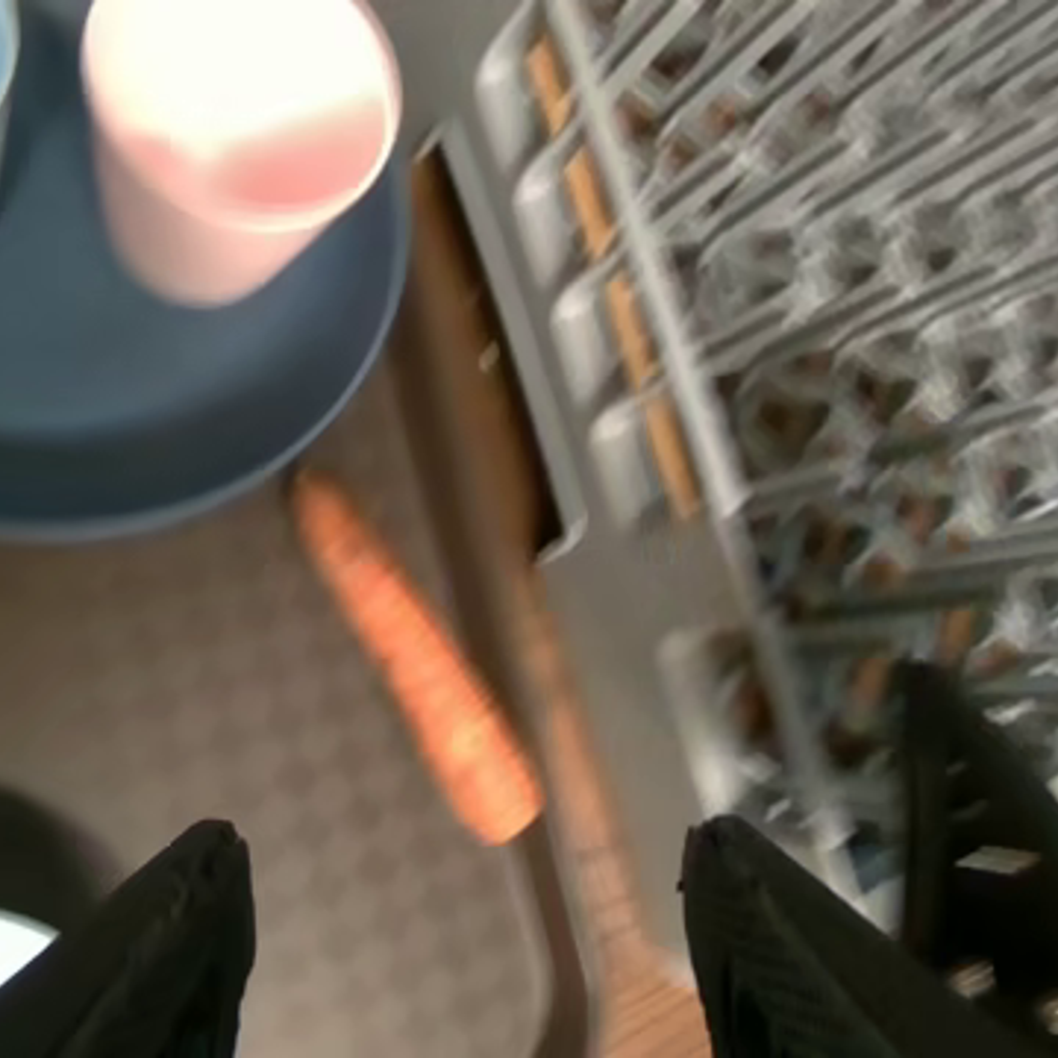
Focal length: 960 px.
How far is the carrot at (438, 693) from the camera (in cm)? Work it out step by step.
Real size: about 12.9 cm
Edges: (317, 477), (517, 833)
Size in pixels = sqrt((517 - 317)^2 + (833 - 477)^2) = 408 px
Distance from the camera = focal length * real size / size in pixels = 960 * 12.9 / 408 = 30.4 cm
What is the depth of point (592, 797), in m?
0.34
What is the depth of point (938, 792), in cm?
18.5
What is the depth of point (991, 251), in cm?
44.6
